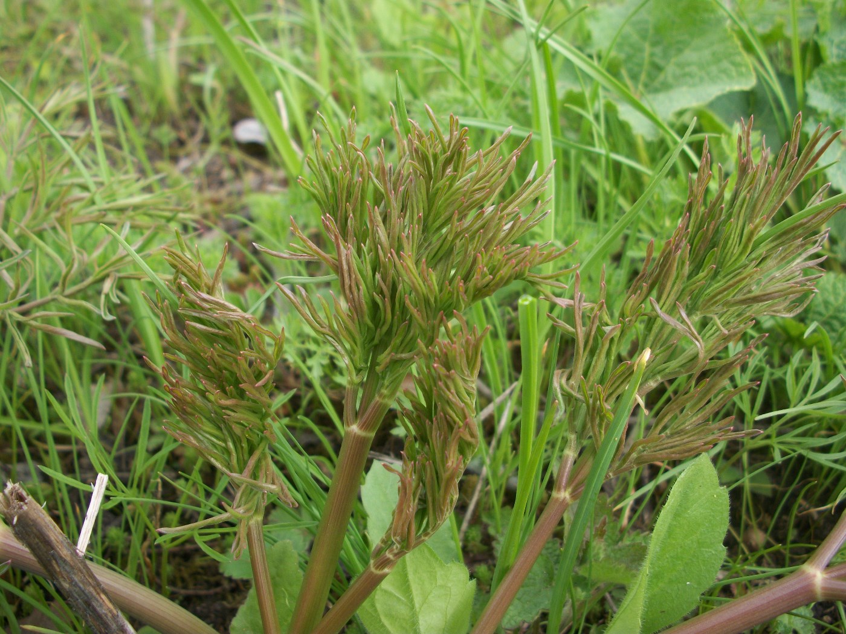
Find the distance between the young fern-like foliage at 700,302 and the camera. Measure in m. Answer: around 0.270 m
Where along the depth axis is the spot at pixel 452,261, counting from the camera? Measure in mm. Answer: around 260 mm
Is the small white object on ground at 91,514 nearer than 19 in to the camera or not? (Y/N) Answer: Y
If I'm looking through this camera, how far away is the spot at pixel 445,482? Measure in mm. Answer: around 242 mm
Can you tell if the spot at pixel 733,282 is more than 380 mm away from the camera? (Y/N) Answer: N
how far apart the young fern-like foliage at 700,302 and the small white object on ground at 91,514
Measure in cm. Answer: around 18.7 cm
